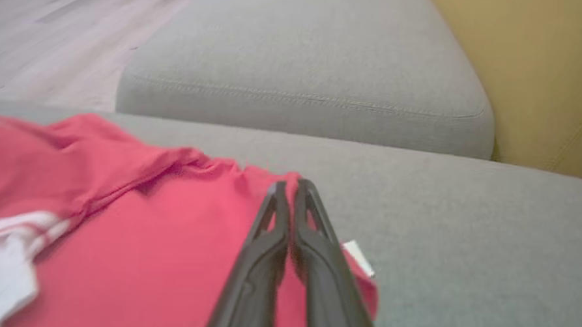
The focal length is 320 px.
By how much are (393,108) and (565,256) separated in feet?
0.810

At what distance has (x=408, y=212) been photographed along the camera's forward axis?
0.233 metres

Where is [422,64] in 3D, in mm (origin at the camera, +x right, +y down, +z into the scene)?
(191, -144, 466)

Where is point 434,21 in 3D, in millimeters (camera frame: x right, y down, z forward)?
(274, -272, 612)

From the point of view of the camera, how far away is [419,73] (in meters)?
0.445

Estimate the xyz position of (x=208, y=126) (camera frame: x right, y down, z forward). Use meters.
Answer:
(-0.080, -0.036, 0.310)

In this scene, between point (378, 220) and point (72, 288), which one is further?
point (378, 220)

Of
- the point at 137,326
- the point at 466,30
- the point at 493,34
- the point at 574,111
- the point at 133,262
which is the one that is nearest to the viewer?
the point at 137,326

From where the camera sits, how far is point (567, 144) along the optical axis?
38.5 cm

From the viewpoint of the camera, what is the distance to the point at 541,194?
0.882 ft

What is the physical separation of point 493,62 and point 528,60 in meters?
0.085

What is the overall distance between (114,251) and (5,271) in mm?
46

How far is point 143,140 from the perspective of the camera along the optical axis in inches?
10.89

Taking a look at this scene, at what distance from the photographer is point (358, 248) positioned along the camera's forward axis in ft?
0.654

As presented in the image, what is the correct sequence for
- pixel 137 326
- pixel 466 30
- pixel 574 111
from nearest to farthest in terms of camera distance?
1. pixel 137 326
2. pixel 574 111
3. pixel 466 30

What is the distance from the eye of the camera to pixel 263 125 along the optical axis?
1.400 feet

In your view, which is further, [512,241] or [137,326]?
[512,241]

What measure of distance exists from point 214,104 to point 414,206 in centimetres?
29.4

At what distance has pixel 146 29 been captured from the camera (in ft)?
4.479

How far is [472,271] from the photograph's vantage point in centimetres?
19.7

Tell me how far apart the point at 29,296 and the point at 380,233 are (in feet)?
0.621

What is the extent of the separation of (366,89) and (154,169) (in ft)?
0.995
